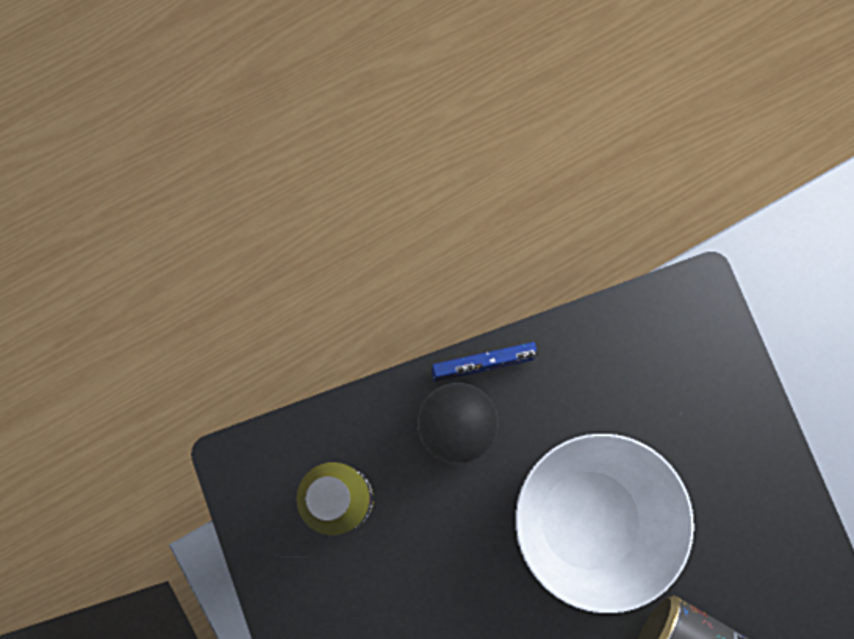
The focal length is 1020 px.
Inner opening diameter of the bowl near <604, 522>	134 millimetres
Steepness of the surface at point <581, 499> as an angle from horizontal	0°
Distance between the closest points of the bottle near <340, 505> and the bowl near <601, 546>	115 millimetres
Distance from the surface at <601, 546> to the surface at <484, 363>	183 millimetres
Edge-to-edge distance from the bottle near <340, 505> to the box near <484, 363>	101 millimetres
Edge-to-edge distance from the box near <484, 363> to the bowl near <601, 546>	77 millimetres
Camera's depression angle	80°
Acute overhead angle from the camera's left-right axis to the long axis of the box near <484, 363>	13°
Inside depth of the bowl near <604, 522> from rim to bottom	65 millimetres
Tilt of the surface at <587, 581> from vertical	41°
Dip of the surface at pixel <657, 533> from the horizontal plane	53°
